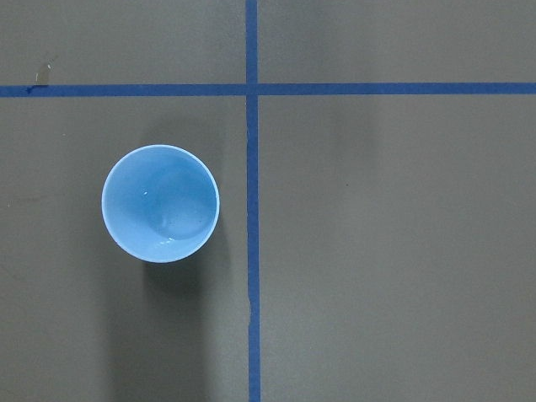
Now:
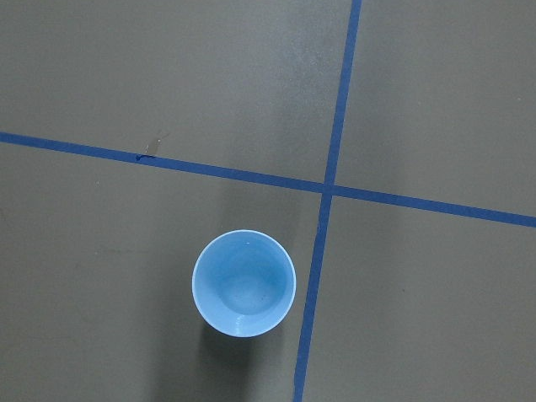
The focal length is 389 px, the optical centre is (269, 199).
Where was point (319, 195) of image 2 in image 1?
[243, 97]
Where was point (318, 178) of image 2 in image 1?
[239, 78]
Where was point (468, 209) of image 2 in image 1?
[406, 86]
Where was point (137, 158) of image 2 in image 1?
[28, 90]
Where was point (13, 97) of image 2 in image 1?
out of view
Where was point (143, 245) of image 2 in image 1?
[59, 188]
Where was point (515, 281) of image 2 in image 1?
[462, 154]
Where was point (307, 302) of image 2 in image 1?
[248, 215]
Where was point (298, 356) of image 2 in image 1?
[249, 271]
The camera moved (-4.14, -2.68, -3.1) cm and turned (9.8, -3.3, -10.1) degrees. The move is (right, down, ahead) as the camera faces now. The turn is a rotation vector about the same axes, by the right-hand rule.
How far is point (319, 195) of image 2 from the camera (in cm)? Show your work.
Same point in image 1: (243, 97)
Lens distortion: small
Corrected for the turn = (243, 97) rotated by (-9.8, 3.3, 10.1) degrees = (278, 165)
Shift in x = 278 - 319 = -41 px
Pixels from centre = 278 - 269 = 9 px
Depth = (focal length * move right - pixels from centre * move ahead) / shift = (389 * (-4.14) - 9 * (-3.1)) / (-41) = (-1610.46 - (-27.9)) / (-41) = -1582.56 / (-41) = 38.6 cm
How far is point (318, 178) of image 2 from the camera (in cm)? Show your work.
Same point in image 1: (239, 78)
Lens distortion: small
Corrected for the turn = (239, 78) rotated by (-9.8, 3.3, 10.1) degrees = (277, 146)
Shift in x = 277 - 318 = -41 px
Pixels from centre = 277 - 269 = 8 px
Depth = (focal length * move right - pixels from centre * move ahead) / shift = (389 * (-4.14) - 8 * (-3.1)) / (-41) = (-1610.46 - (-24.8)) / (-41) = -1585.66 / (-41) = 38.7 cm
